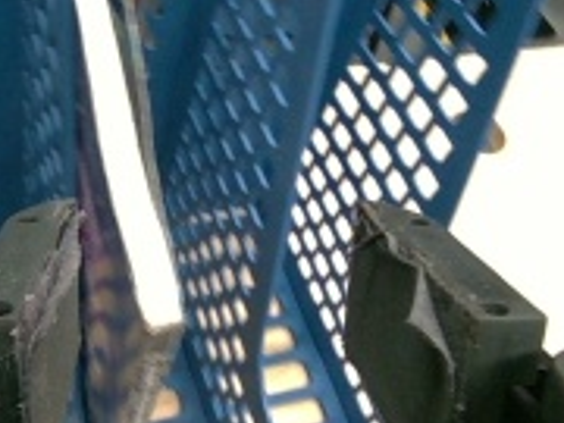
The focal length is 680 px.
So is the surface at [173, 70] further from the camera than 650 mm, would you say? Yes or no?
no
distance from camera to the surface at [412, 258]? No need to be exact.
94 mm
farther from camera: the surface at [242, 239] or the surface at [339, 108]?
the surface at [339, 108]
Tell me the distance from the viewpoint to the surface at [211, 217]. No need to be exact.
336 mm
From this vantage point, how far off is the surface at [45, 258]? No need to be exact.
84 mm
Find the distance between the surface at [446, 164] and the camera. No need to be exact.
312 mm
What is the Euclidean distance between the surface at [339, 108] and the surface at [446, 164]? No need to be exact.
84 mm
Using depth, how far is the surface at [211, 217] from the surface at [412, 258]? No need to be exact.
247 mm
